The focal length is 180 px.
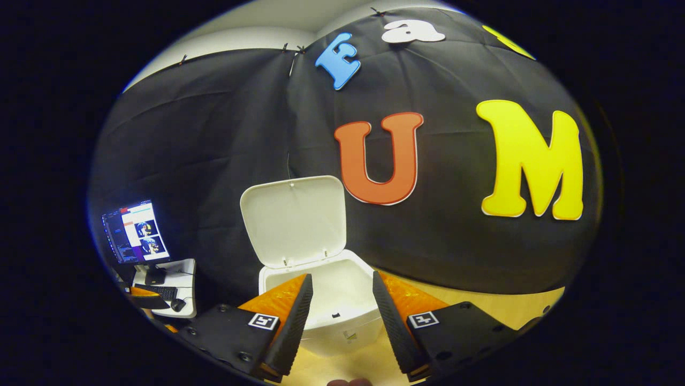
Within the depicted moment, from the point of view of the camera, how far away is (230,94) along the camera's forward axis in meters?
0.606

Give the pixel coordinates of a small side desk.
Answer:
(182, 273)

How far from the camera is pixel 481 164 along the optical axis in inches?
11.57

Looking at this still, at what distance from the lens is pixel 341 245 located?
356 mm

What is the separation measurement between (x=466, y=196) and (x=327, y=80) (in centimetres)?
66.7

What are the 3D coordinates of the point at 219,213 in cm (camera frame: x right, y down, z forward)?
(-67.5, 9.6, 76.3)

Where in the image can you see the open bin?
[321,289]

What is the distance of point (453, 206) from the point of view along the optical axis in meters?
0.368

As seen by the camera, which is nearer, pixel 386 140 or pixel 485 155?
pixel 485 155

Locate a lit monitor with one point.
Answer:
[135,231]

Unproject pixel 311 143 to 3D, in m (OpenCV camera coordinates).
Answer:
(-0.124, -0.245, 0.652)

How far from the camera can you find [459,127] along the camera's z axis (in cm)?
31.0

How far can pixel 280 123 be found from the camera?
0.654 metres

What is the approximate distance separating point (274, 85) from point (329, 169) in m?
0.546

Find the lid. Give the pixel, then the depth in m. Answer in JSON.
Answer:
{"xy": [293, 220], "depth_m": 0.298}

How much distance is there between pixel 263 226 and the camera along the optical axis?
277 mm

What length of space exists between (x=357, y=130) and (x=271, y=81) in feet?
1.753

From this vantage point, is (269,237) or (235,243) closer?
(269,237)

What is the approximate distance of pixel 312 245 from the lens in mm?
329

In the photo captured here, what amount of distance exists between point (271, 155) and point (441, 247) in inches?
28.79

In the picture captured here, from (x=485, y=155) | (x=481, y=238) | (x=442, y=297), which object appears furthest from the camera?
(x=442, y=297)
